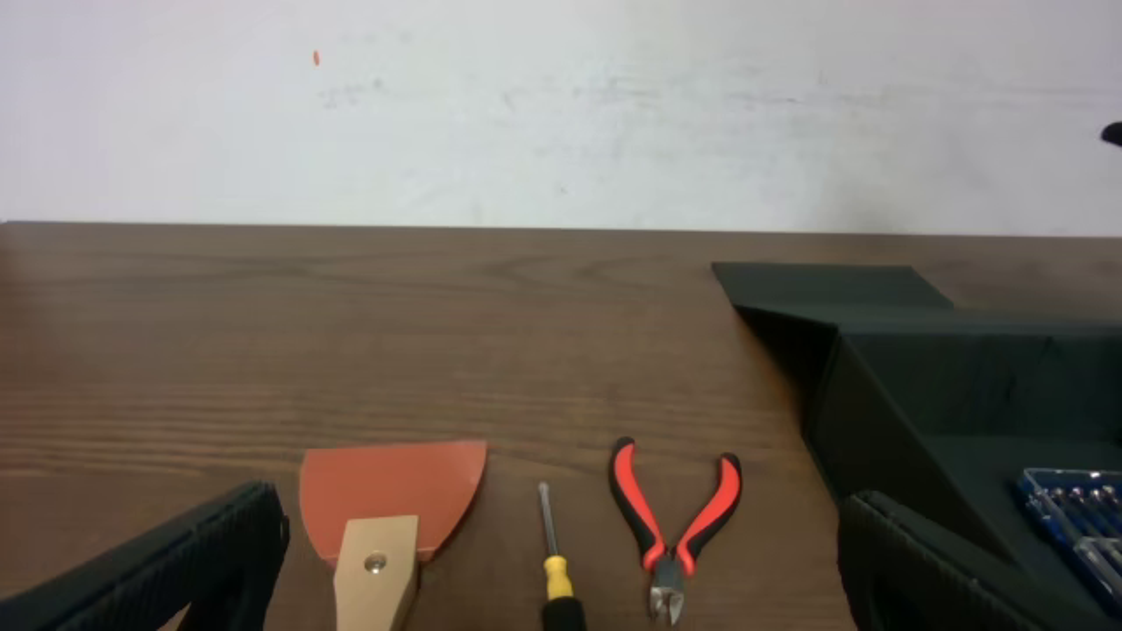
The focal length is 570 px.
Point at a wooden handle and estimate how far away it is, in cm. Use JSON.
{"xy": [376, 567], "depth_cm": 25.7}
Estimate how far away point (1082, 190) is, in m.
0.650
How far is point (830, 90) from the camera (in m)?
0.600
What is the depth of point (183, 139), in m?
0.608
